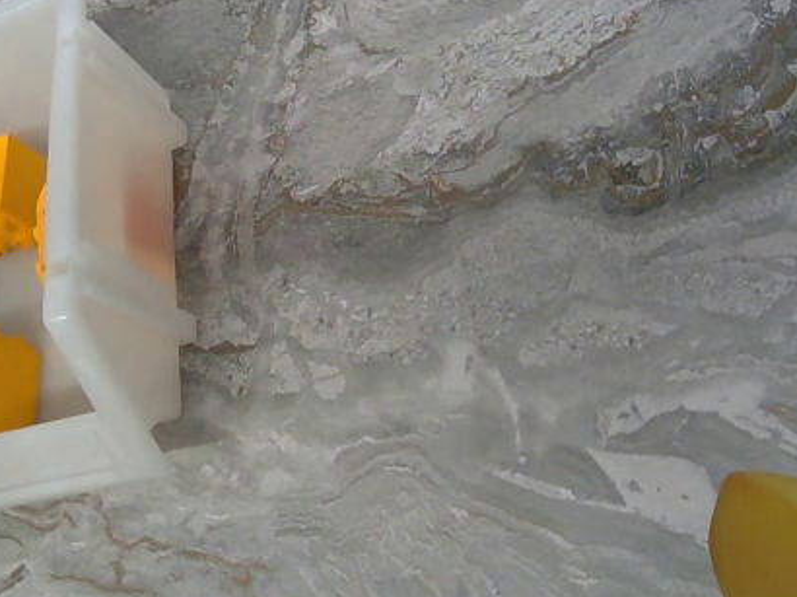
Q1. Is the tray at pixel <107, 210> still farther away than 400 millimeters along the line the tool tip is pointing? Write 1 for yes and 0 for no.
A1. 0

Q2. Should the jaws be shifted right to match up with the tray at pixel <107, 210>? Write 1 for yes and 0 for no.
A2. 0

